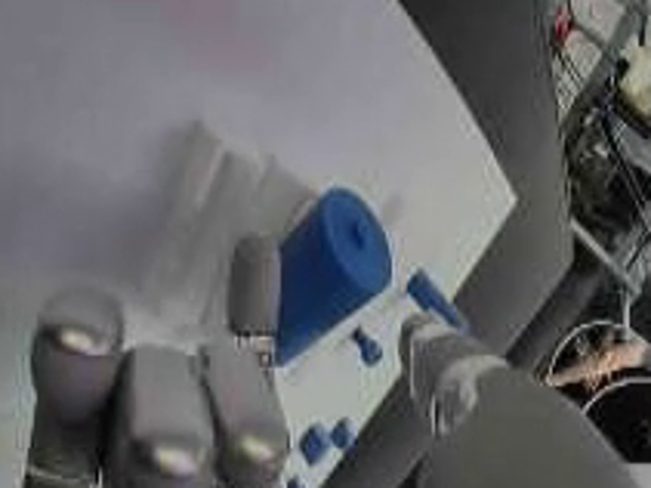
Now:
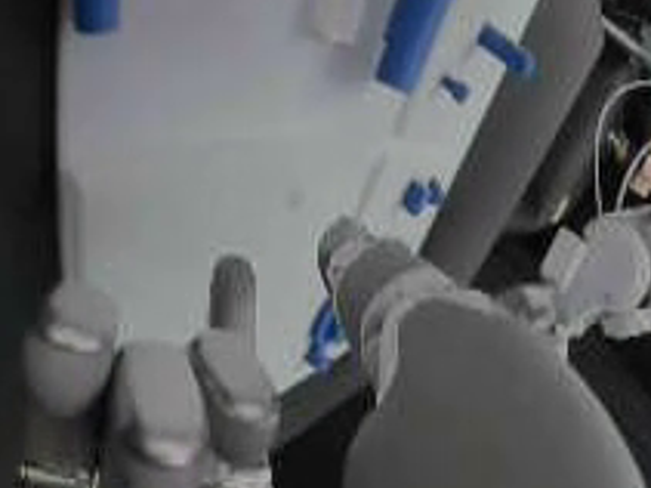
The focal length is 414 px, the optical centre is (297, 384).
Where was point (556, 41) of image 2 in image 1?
[514, 272]
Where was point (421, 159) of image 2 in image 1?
[324, 405]
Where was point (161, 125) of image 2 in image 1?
out of view
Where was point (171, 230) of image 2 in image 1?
out of view
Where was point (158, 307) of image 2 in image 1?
out of view
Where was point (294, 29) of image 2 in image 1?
[123, 291]
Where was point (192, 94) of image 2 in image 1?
out of view
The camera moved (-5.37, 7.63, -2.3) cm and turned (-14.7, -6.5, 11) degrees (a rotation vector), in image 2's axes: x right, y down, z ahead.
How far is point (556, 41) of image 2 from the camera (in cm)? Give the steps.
Same point in image 1: (514, 272)
Lens distortion: too large to triangulate
Depth by eye ≈ 37.0 cm
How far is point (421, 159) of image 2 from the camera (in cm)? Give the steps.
Same point in image 1: (324, 405)
Lens distortion: too large to triangulate
Depth by eye ≈ 31.3 cm
